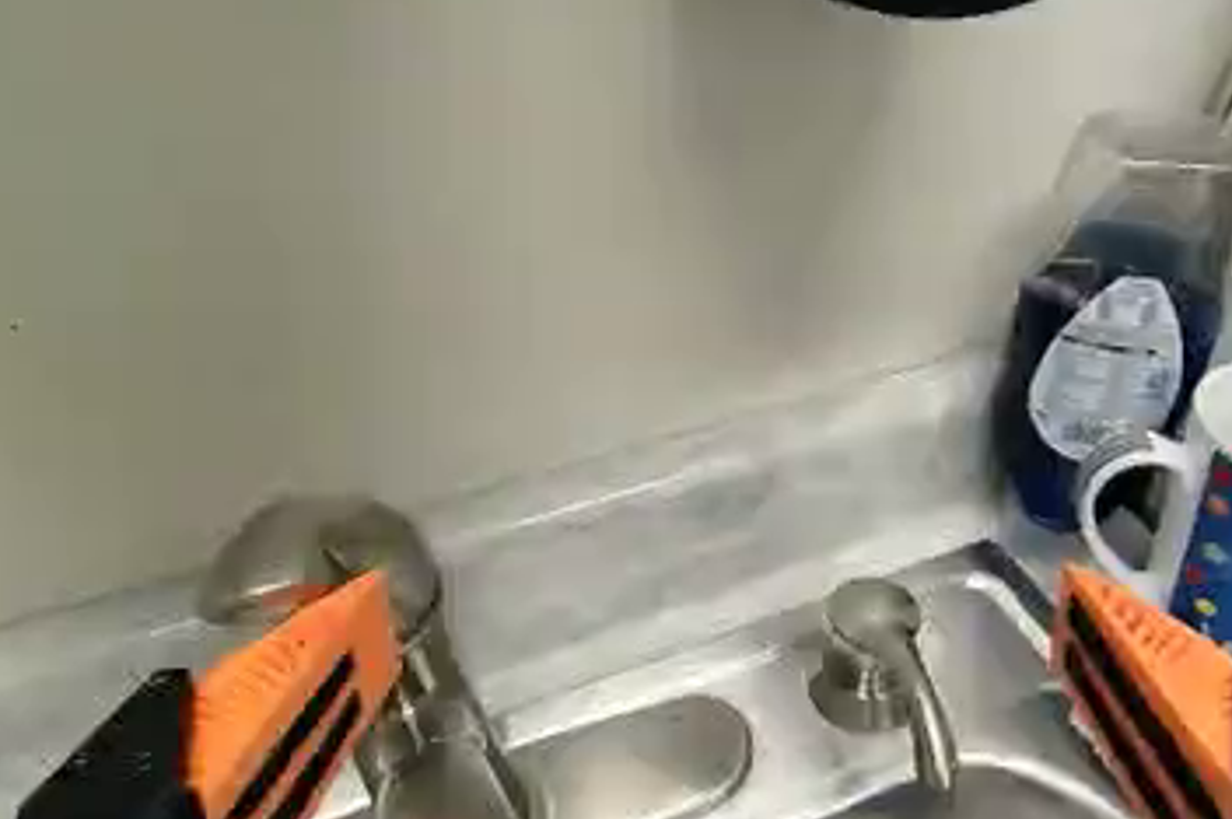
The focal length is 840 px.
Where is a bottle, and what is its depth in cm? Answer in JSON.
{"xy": [1114, 327], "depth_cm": 37.6}
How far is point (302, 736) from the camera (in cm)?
14.4
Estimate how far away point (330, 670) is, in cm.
15.3
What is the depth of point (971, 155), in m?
0.388
